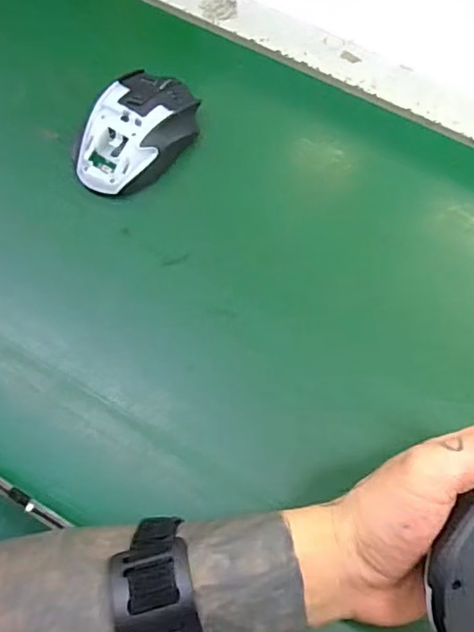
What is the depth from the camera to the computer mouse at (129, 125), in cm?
44.2
